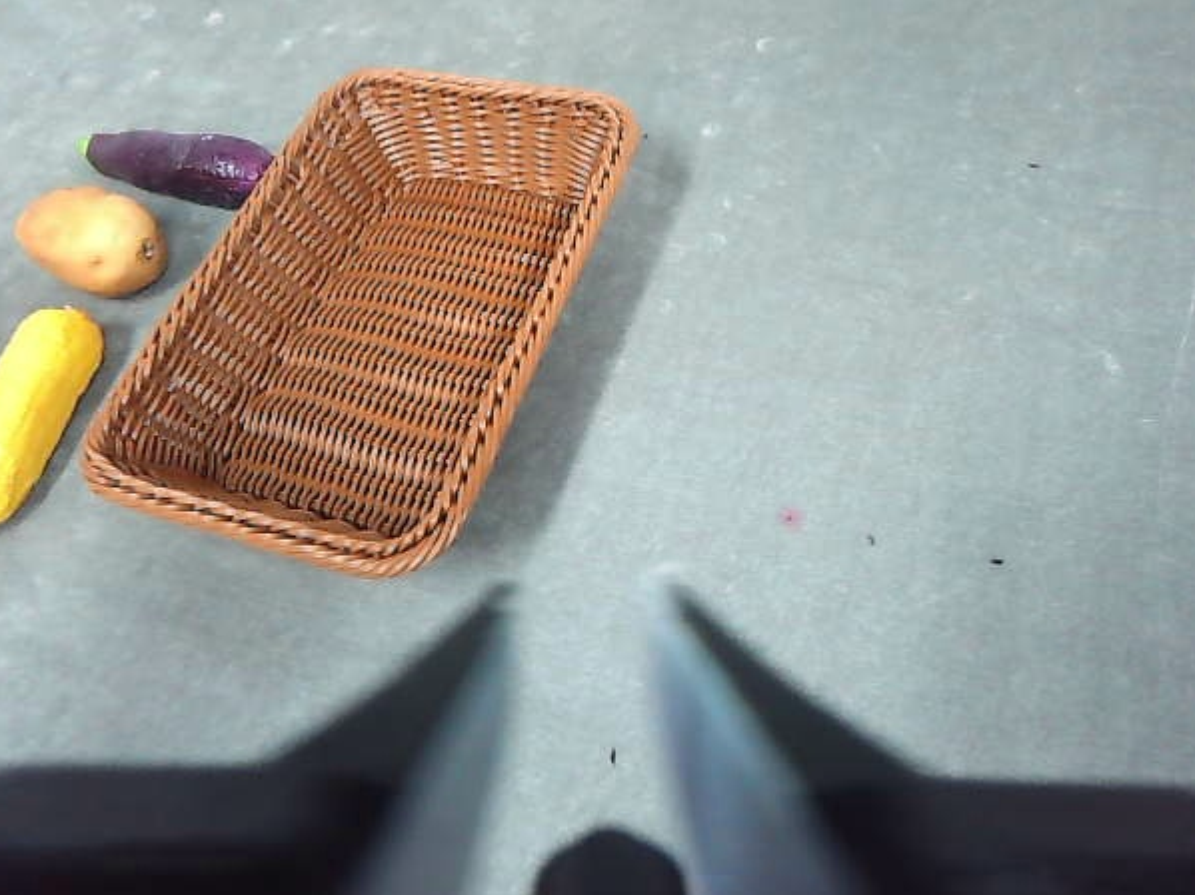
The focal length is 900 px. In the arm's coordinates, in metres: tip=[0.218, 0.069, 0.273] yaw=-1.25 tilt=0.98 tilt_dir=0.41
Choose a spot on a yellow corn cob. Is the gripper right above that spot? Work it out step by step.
Yellow corn cob: at (52, 356)
Going straight down, the gripper lands at: (677, 876)
Error right in the image ≈ -0.315 m
Error up in the image ≈ 0.239 m
Image right, in the arm's axes = (cos(yaw), sin(yaw)) = (cos(-1.25), sin(-1.25)) = (0.315, -0.949)
Image up, in the arm's axes = (-sin(yaw), cos(yaw)) = (0.949, 0.315)
Move = error right * image right + error up * image up = -0.315 * (0.315, -0.949) + 0.239 * (0.949, 0.315) = (0.128, 0.374) m
New position = tip + move = (0.218, 0.069) + (0.128, 0.374) = (0.346, 0.443) m
Distance to move = sqrt(0.128^2 + 0.374^2) = 0.395 m
Lined up (within 0.02 m)? 0.395 >= 0.02, so no
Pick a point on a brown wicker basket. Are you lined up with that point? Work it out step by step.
Brown wicker basket: at (314, 406)
Going straight down, the gripper lands at: (677, 876)
Error right in the image ≈ -0.179 m
Error up in the image ≈ 0.217 m
Image right, in the arm's axes = (cos(yaw), sin(yaw)) = (cos(-1.25), sin(-1.25)) = (0.315, -0.949)
Image up, in the arm's axes = (-sin(yaw), cos(yaw)) = (0.949, 0.315)
Move = error right * image right + error up * image up = -0.179 * (0.315, -0.949) + 0.217 * (0.949, 0.315) = (0.150, 0.238) m
New position = tip + move = (0.218, 0.069) + (0.150, 0.238) = (0.368, 0.307) m
Distance to move = sqrt(0.150^2 + 0.238^2) = 0.281 m
Lined up (within 0.02 m)? 0.281 >= 0.02, so no
